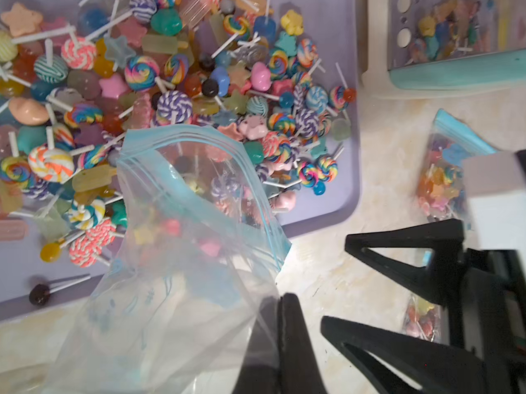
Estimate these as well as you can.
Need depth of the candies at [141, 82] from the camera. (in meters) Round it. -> It's roughly 0.21 m from the lens.
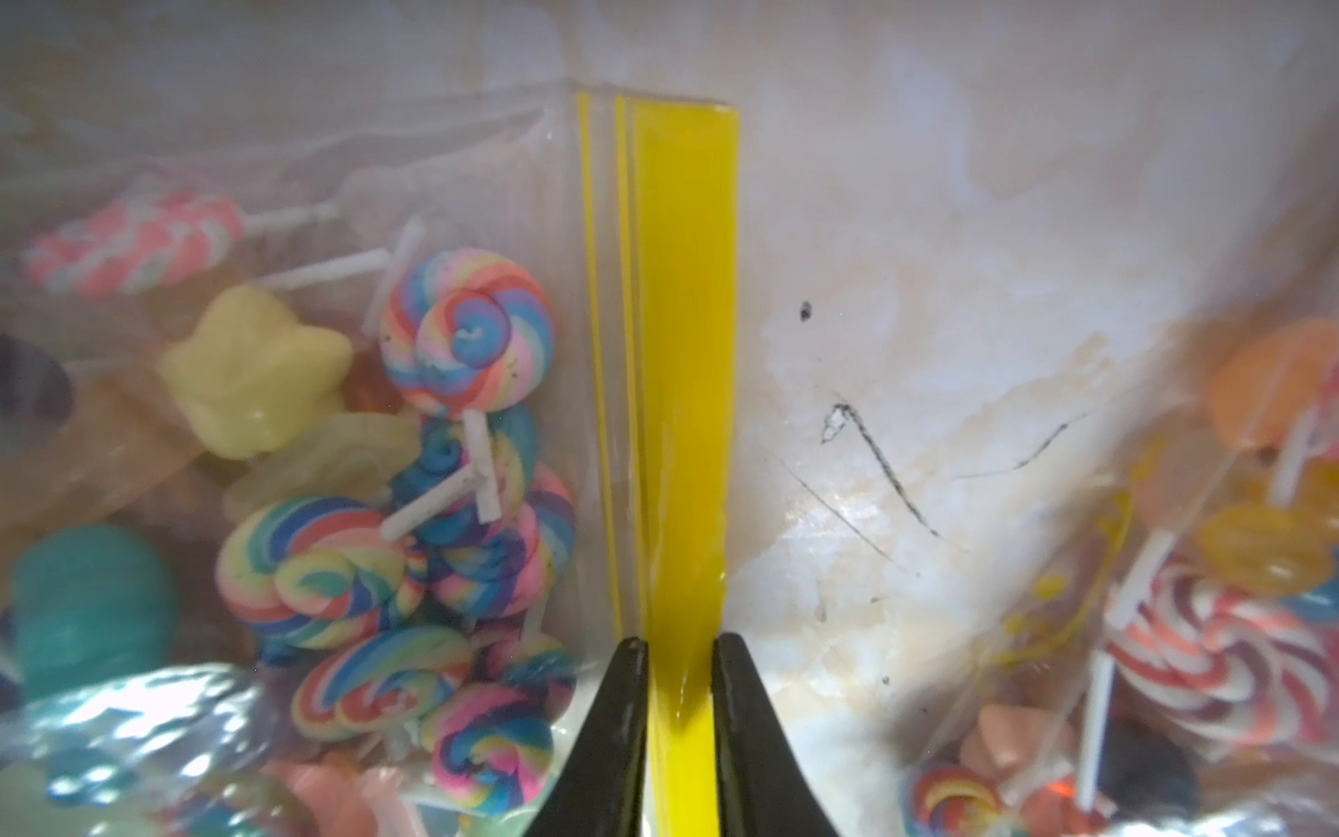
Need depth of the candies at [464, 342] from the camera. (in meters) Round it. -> It's roughly 0.07 m from the lens.
